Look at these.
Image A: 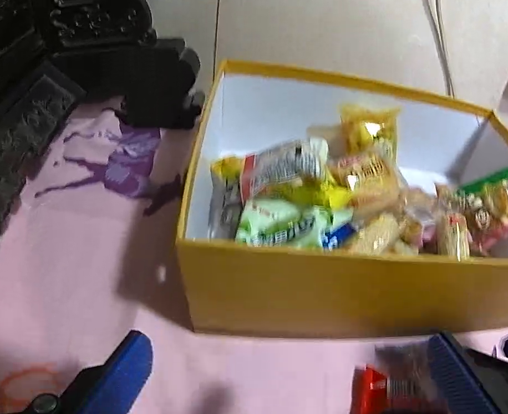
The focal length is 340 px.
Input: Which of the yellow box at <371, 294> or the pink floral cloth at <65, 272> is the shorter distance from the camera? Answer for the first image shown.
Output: the yellow box
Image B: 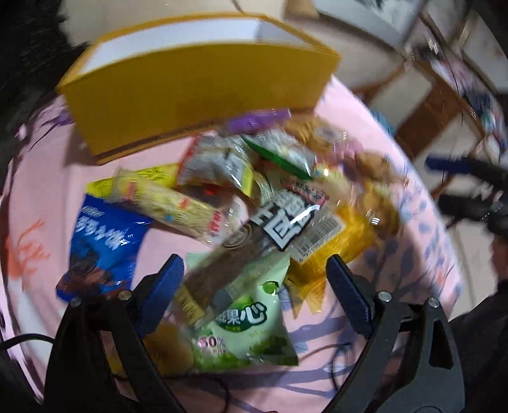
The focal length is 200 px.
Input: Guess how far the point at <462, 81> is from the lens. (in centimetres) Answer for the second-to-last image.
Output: 44.4 centimeters
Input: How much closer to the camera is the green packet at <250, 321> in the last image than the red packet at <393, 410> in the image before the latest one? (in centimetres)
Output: 7.2 centimeters
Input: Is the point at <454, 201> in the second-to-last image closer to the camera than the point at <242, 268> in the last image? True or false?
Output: false
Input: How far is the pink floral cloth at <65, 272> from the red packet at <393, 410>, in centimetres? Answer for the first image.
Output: 29.8 centimeters
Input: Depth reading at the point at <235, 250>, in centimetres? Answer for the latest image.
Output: 13.0 centimeters
